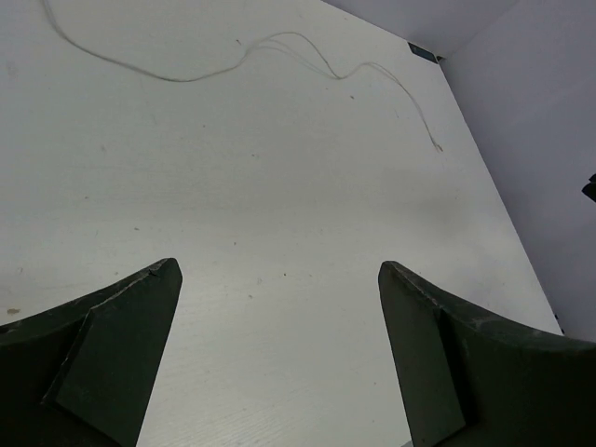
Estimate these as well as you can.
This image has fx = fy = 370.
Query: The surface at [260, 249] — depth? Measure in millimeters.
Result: 386 mm
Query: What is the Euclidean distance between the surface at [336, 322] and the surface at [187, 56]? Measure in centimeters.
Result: 35.4 cm
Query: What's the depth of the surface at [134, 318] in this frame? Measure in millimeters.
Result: 109 mm
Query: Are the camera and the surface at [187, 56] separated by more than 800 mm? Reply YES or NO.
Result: NO
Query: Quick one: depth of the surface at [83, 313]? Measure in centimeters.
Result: 9.0 cm
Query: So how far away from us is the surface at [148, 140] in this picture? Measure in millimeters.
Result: 359 mm
